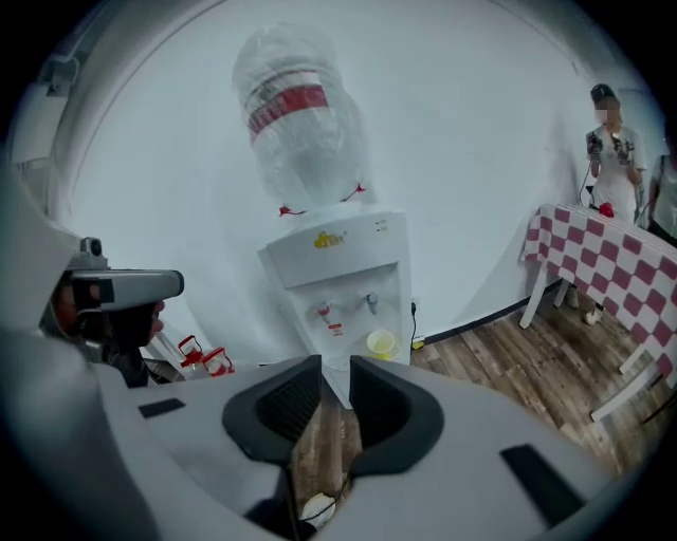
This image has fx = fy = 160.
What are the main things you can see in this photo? Water dispenser, bottle, cup, table, people, gripper
Of the two, the point at (355, 190) and the cup at (380, 343), which is closest to the camera? Return JSON. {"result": "point at (355, 190)"}
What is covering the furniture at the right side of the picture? A checkered tablecloth
Is the dispenser at (336, 278) less than 800 mm away from where the picture was taken? Return JSON. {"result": true}
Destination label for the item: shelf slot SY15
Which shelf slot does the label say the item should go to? The item should go to shelf slot SY15.
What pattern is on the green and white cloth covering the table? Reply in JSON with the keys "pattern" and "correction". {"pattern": "checkered", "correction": "The cloth is dark pink and white, not green and white."}
So how far away from us is the tap at (370, 302) in this picture (mm)? Return JSON. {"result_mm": 332}
